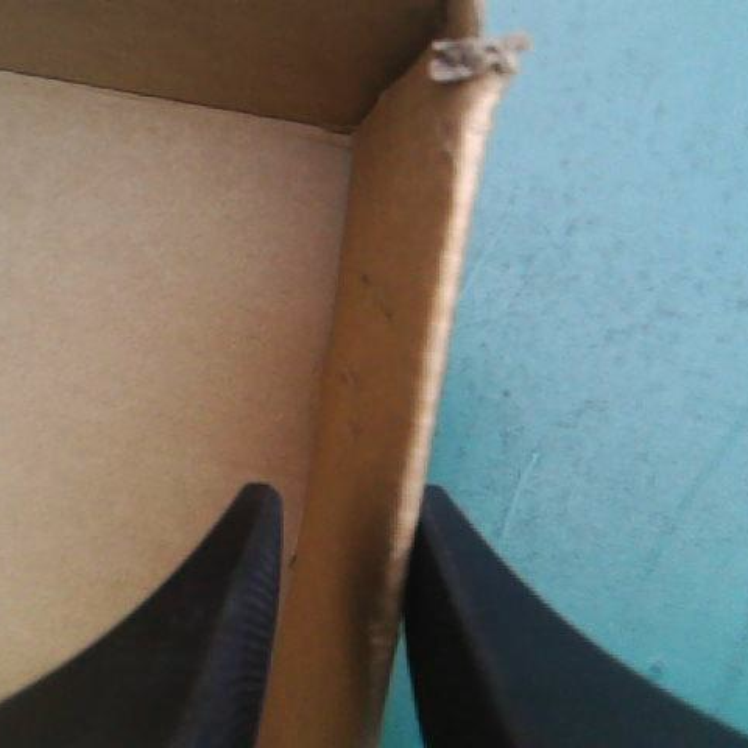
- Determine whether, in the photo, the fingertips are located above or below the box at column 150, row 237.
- below
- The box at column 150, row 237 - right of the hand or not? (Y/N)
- N
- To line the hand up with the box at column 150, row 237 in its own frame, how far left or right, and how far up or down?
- left: 0.050m / up: 0.026m
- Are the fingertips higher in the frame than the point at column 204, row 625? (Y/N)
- Y
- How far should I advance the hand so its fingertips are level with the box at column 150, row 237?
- 0.097m
